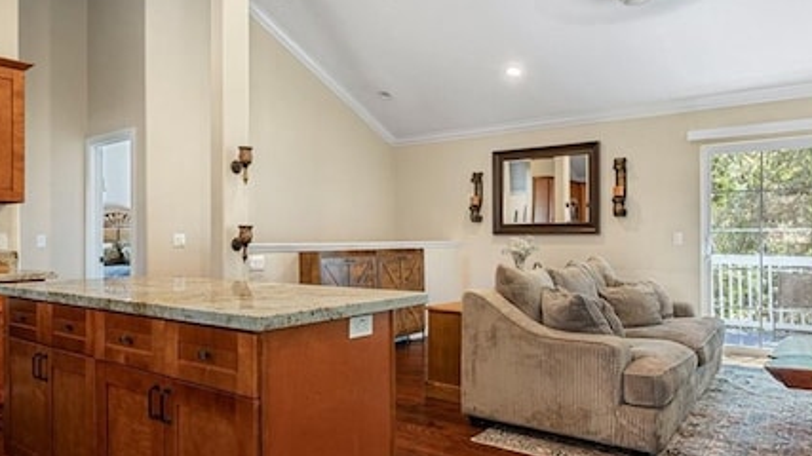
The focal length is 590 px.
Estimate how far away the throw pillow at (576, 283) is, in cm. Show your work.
Edge pixels: (548, 272), (597, 286)
True size ≈ 37.3 cm
Size in pixels = √((597 - 548)² + (286 - 272)²) = 51 px
Depth = focal length × true size / size in pixels = 590 × 37.3 / 51 = 431.5 cm
